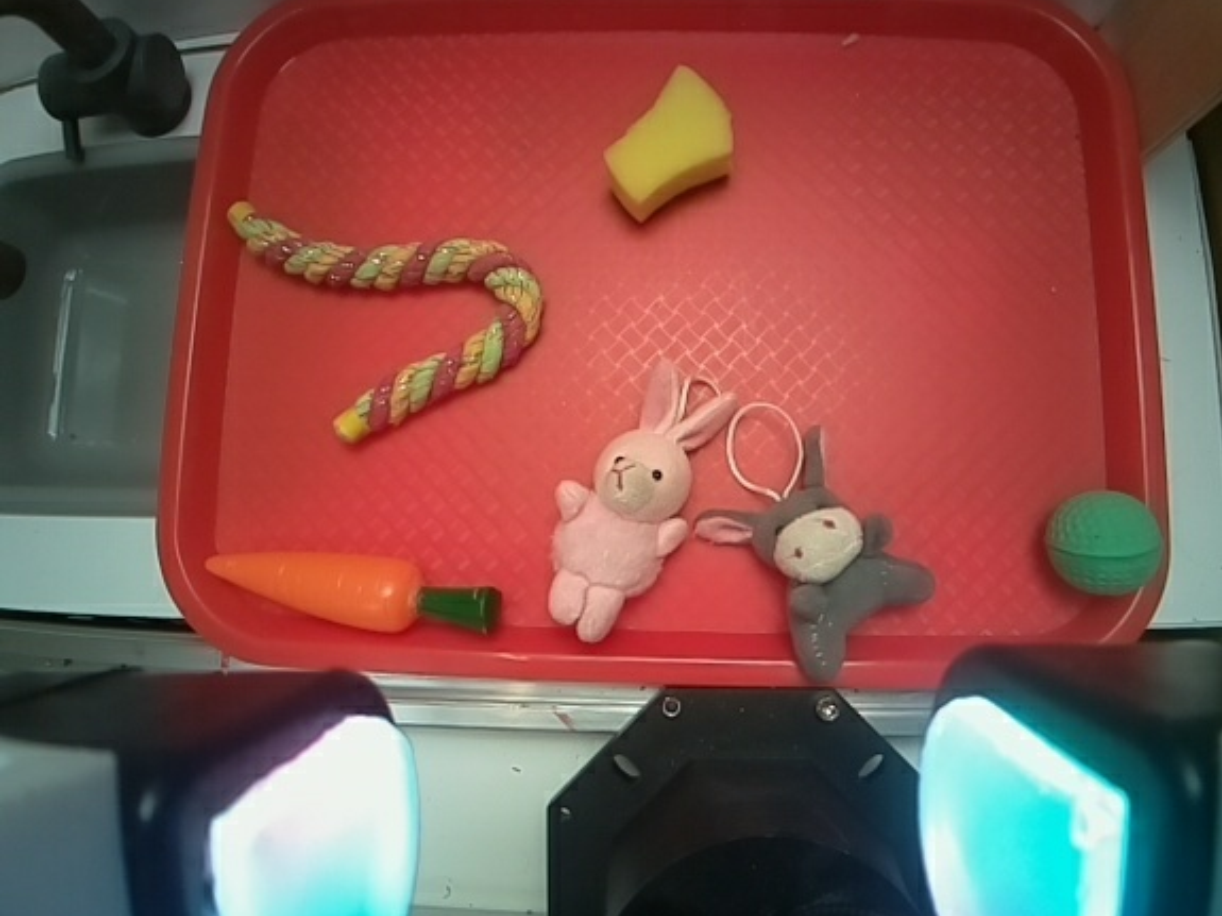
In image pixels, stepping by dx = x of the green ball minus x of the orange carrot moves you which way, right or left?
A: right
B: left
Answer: A
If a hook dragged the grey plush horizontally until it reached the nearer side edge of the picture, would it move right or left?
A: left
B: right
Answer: B
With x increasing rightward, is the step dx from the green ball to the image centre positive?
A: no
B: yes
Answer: A
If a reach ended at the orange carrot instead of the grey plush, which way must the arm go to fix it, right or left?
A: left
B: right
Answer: B
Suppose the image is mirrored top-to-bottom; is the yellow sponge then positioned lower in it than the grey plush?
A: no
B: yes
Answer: B
